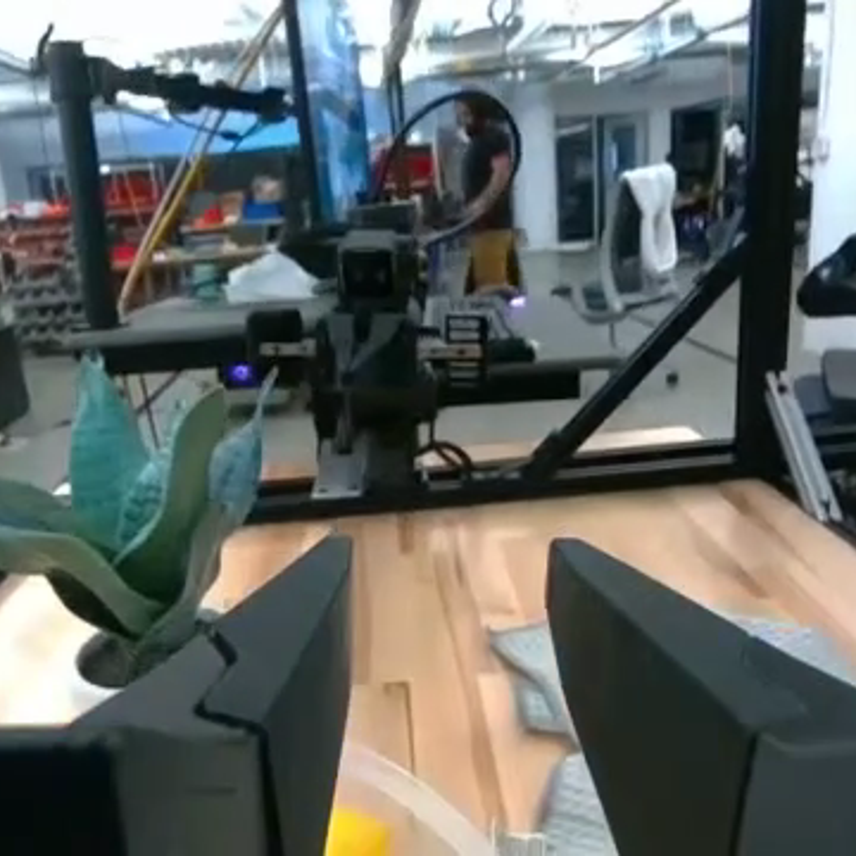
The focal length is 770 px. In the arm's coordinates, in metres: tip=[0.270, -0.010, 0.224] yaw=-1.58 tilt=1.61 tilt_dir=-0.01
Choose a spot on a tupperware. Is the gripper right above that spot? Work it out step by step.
Tupperware: at (381, 812)
Going straight down, the gripper lands: below the picture
Error right in the picture ≈ -0.029 m
Error up in the picture ≈ 0.154 m
Picture right, in the arm's axes = (cos(yaw), sin(yaw)) = (cos(-1.58), sin(-1.58)) = (-0.009, -1.000)
Picture up, in the arm's axes = (-sin(yaw), cos(yaw)) = (1.000, -0.009)
Move = error right * picture right + error up * picture up = -0.029 * (-0.009, -1.000) + 0.154 * (1.000, -0.009) = (0.154, 0.028) m
Target = tip + move = (0.270, -0.010) + (0.154, 0.028) = (0.424, 0.018) m
Length of the move = sqrt(0.154^2 + 0.028^2) = 0.157 m
Lined up (within 0.02 m)? 0.157 >= 0.02, so no
